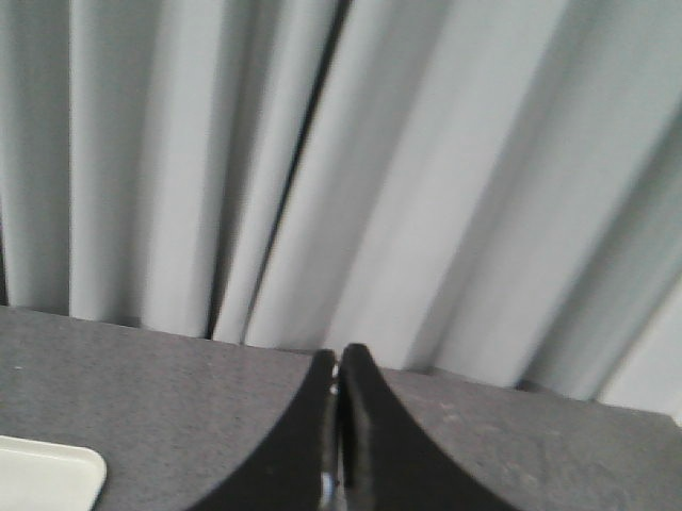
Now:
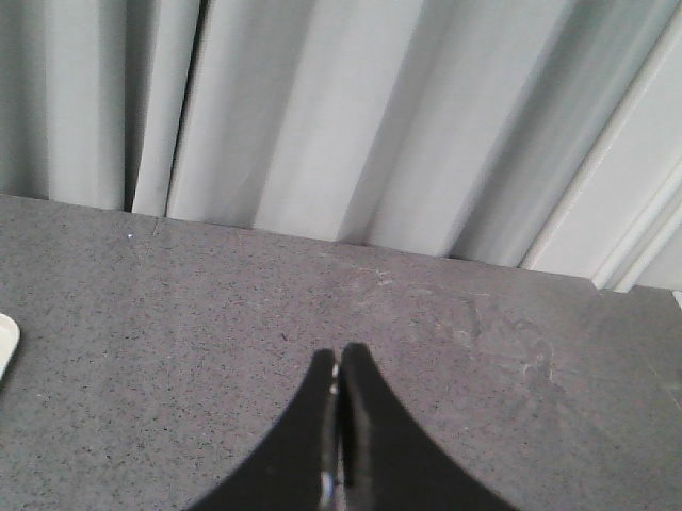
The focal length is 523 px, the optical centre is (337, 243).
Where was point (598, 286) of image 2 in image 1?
[678, 424]
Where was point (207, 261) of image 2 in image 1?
[276, 391]
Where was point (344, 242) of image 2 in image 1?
[409, 370]
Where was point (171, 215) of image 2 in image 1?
[248, 342]
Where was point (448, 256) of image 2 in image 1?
[516, 387]
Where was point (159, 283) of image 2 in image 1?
[232, 416]
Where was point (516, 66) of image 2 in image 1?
[577, 213]
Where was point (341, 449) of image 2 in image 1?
on the gripper
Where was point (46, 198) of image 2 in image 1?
[139, 326]
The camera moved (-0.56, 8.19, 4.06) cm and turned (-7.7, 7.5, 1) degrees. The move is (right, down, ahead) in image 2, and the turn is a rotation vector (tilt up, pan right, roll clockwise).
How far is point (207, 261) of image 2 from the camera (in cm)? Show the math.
In image 1: (276, 391)
Lens distortion: small
Without the rotation = (276, 391) rotated by (7.7, -7.5, -1) degrees = (210, 322)
Parallax in y = 322 - 261 = 61 px
Pixels from centre = 322 - 243 = 79 px
Depth = (focal length * move down - pixels from centre * move ahead) / parallax = (523 * 8.19 - 79 * 4.06) / 61 = (4283.37 - 320.74) / 61 = 3962.63 / 61 = 65.0 cm
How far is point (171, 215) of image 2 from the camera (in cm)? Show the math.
In image 1: (248, 342)
Lens distortion: small
Without the rotation = (248, 342) rotated by (7.7, -7.5, -1) degrees = (179, 275)
Parallax in y = 275 - 215 = 60 px
Pixels from centre = 275 - 243 = 32 px
Depth = (focal length * move down - pixels from centre * move ahead) / parallax = (523 * 8.19 - 32 * 4.06) / 60 = (4283.37 - 129.92) / 60 = 4153.45 / 60 = 69.2 cm
